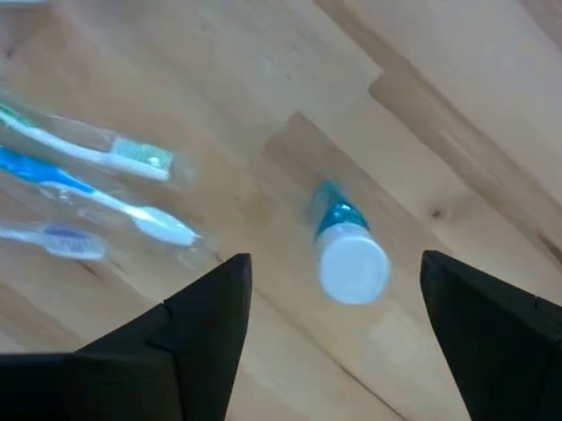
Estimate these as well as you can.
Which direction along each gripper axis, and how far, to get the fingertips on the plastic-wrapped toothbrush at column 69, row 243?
left 137 mm, then down 33 mm, then forward 84 mm
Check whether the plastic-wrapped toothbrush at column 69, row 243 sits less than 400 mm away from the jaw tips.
yes
